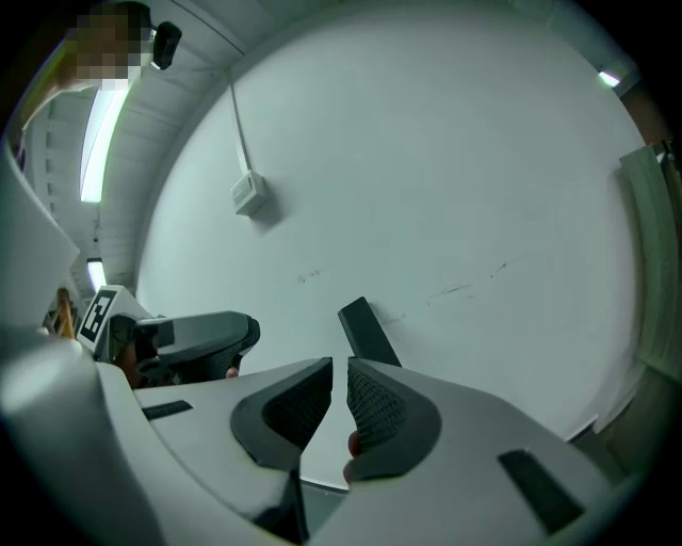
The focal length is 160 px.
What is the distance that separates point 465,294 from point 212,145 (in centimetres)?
102.2

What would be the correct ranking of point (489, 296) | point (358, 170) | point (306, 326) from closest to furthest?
point (489, 296) < point (358, 170) < point (306, 326)

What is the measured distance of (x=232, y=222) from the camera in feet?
1.411

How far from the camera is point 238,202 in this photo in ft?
1.183

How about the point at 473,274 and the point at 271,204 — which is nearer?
the point at 473,274

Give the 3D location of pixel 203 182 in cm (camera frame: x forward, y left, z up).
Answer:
(49.5, 57.7, 37.9)

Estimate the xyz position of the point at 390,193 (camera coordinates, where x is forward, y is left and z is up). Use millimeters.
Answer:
(288, -97, 156)

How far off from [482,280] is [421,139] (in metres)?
0.309

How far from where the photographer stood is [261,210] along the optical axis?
0.390 m

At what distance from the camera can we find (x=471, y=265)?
0.817ft

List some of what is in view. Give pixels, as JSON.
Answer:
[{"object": "whiteboard eraser", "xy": [367, 331]}]

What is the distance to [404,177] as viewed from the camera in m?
0.277

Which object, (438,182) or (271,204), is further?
(271,204)

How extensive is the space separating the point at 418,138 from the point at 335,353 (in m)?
0.508

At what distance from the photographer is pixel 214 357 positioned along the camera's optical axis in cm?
10.2

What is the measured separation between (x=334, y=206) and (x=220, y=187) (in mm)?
462

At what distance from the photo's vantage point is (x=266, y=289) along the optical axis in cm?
39.9

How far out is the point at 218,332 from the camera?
0.103m
